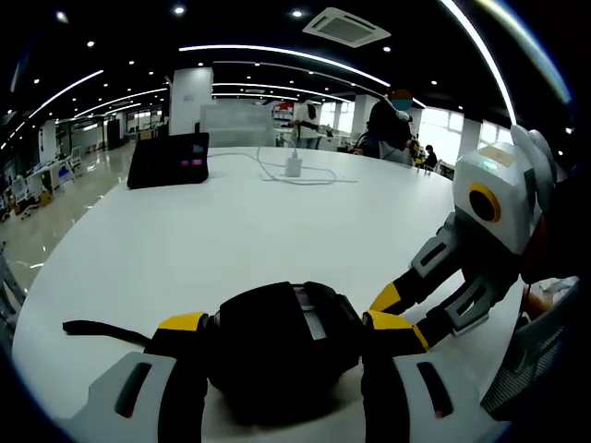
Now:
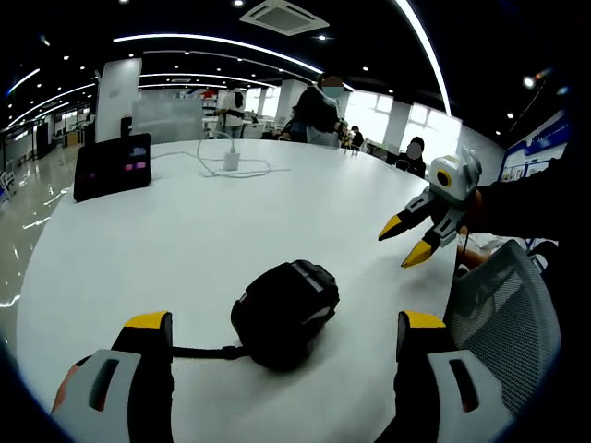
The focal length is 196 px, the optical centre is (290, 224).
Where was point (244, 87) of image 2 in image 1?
[318, 100]
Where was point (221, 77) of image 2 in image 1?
[294, 89]
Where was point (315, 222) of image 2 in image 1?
[373, 240]
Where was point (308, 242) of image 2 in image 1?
[359, 261]
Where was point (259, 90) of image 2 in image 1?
[333, 105]
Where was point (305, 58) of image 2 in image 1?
[373, 71]
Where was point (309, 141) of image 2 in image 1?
[382, 157]
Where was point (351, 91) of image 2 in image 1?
[423, 108]
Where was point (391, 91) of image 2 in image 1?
[460, 108]
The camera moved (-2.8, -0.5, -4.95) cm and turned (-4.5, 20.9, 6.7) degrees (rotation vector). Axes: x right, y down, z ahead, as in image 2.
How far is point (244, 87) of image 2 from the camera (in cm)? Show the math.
Match in image 1: (318, 100)
Lens distortion: too large to triangulate
Depth by eye ~ 534.0 cm
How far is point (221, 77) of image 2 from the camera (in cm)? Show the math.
Match in image 1: (294, 89)
Lens distortion: too large to triangulate
Depth by eye ~ 459.3 cm
